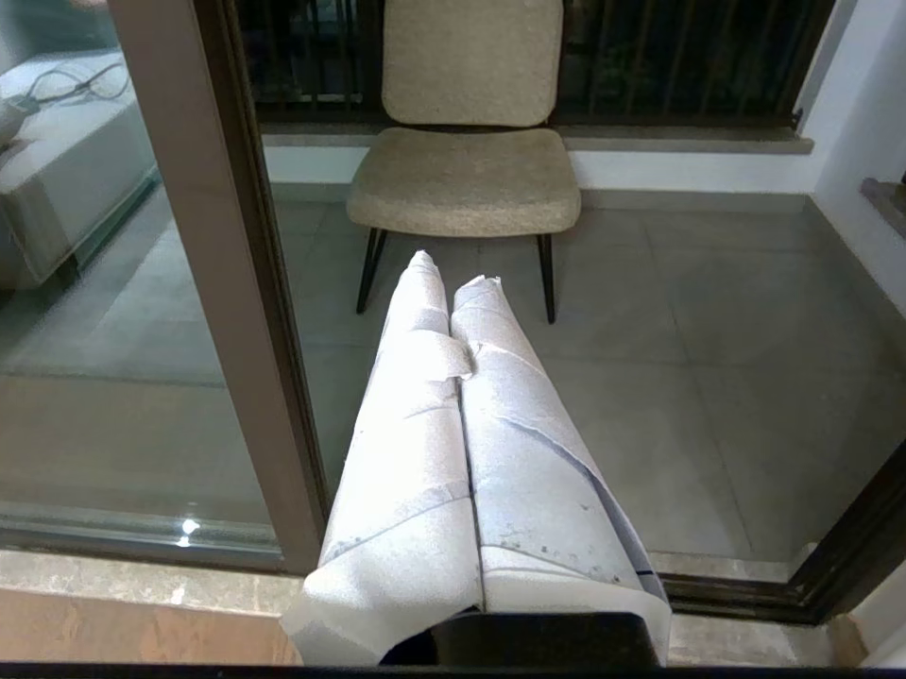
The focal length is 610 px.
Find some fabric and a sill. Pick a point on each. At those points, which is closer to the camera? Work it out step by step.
Fabric: at (442, 185), depth ≈ 174.2 cm
Sill: at (589, 138), depth ≈ 218.6 cm
Depths: 174.2 < 218.6
Answer: fabric
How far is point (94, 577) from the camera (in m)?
1.259
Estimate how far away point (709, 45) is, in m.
2.023
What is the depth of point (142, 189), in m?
0.665
